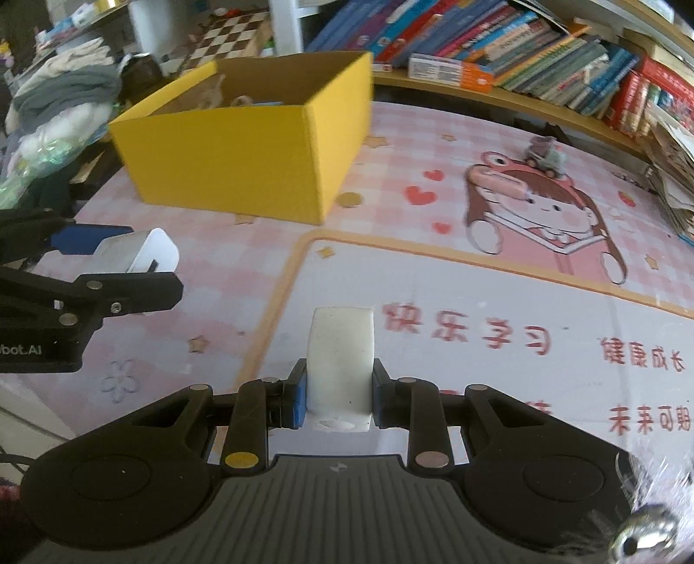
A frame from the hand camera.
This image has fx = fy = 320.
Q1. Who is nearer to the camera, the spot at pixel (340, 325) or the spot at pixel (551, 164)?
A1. spot at pixel (340, 325)

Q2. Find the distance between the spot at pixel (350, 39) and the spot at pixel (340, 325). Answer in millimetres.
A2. 587

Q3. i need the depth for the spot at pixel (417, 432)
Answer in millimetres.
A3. 66

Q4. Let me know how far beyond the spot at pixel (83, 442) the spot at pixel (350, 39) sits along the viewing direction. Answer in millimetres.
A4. 424

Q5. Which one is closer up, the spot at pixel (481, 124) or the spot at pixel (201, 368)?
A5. spot at pixel (201, 368)

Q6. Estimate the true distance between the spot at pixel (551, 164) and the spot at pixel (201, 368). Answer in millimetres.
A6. 459

